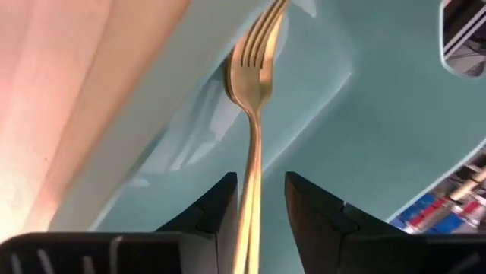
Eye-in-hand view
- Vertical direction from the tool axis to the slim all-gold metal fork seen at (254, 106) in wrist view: Up.
